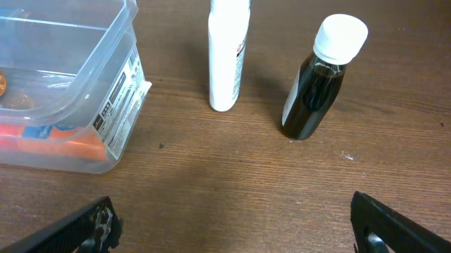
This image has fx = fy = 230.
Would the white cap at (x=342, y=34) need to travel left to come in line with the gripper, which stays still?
yes

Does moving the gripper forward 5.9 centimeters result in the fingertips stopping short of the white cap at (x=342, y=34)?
yes

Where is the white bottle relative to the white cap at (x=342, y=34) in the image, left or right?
left

